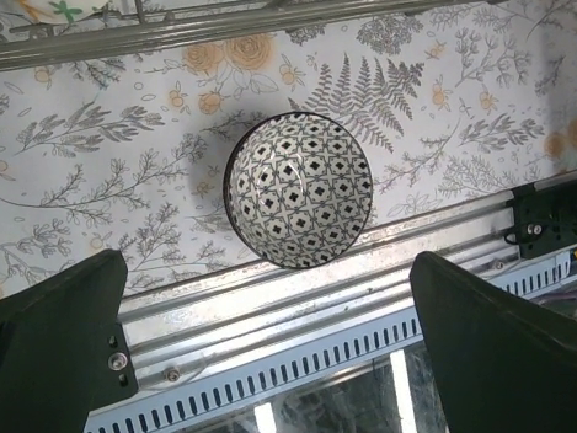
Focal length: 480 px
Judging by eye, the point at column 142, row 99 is 37.2 centimetres from the camera.
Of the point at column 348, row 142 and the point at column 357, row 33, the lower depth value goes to the point at column 348, row 142.
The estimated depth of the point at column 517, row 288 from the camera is 53.5 centimetres.
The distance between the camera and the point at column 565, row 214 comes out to 52.4 centimetres.
